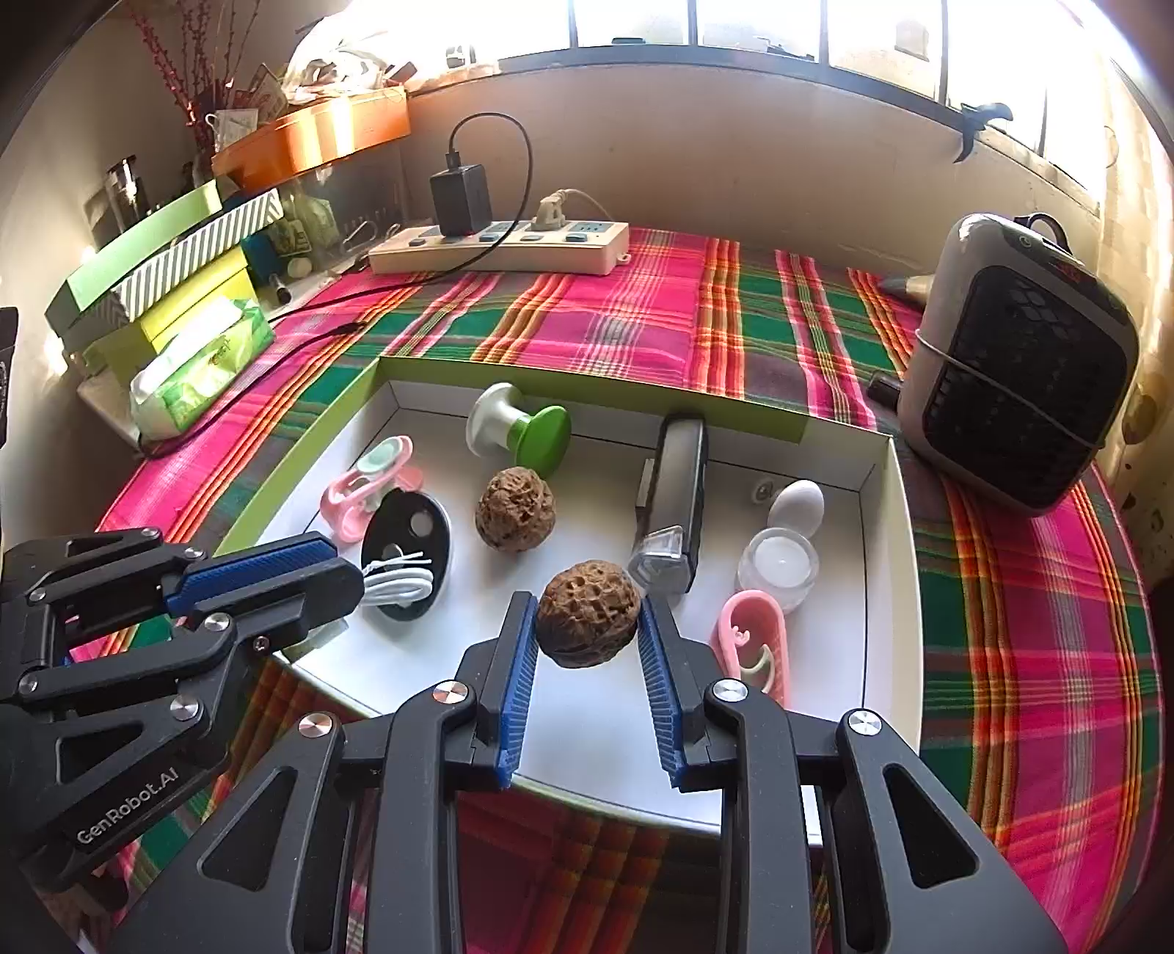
<question>Tell me how wide the brown wrinkled walnut at (588, 607) is. (in cm) Answer in JSON.</question>
<answer>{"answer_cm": 2.5}</answer>
<question>quick check: the brown wrinkled walnut at (588, 607) or the plaid cloth at (813, 329) closer to cam? Answer in JSON.</question>
<answer>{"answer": "brown wrinkled walnut"}</answer>
<question>how far away is the brown wrinkled walnut at (588, 607) from the plaid cloth at (813, 329)
(in cm) Answer in JSON.</question>
<answer>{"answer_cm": 26.9}</answer>
